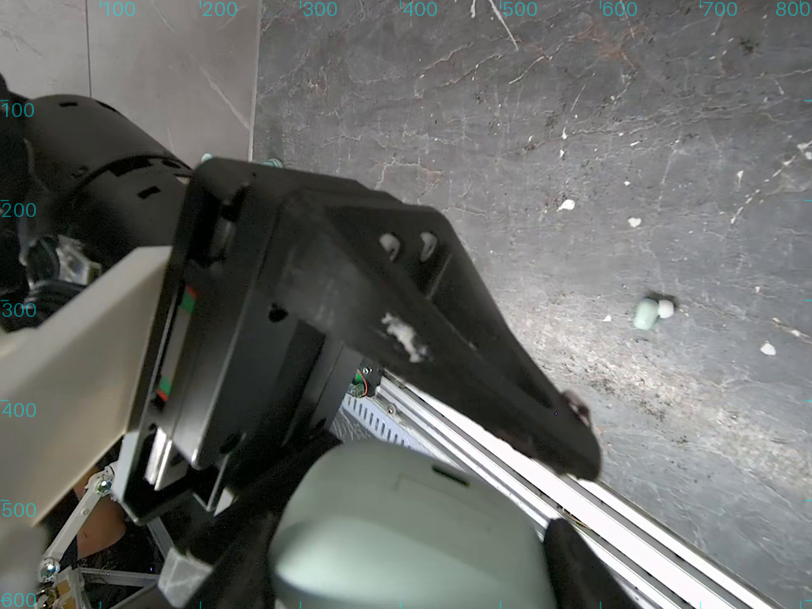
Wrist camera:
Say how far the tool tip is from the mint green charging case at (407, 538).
~0.8 inches
